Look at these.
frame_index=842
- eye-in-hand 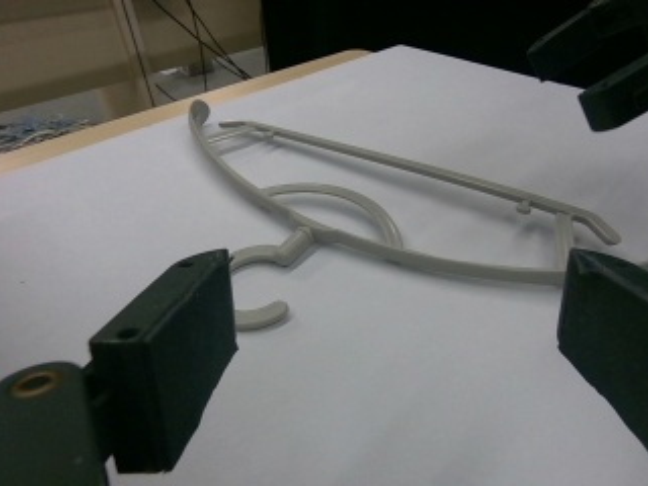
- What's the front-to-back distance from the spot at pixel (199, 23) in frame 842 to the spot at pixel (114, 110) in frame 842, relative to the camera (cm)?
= 30.8
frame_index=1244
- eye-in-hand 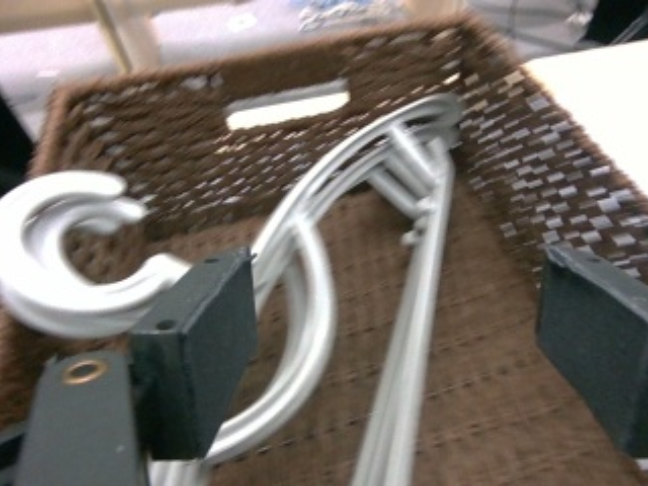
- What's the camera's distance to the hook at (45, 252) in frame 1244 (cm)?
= 17.3
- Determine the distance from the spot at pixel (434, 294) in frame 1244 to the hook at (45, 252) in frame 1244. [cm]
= 20.6
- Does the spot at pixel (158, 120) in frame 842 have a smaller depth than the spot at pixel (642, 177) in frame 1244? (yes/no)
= no
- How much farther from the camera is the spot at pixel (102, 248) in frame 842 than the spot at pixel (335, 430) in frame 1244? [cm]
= 6.7
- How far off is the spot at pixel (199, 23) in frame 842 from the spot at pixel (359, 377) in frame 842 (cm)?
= 163.5
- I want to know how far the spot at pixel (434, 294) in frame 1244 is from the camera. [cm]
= 27.8
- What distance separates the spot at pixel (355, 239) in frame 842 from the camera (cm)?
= 28.0
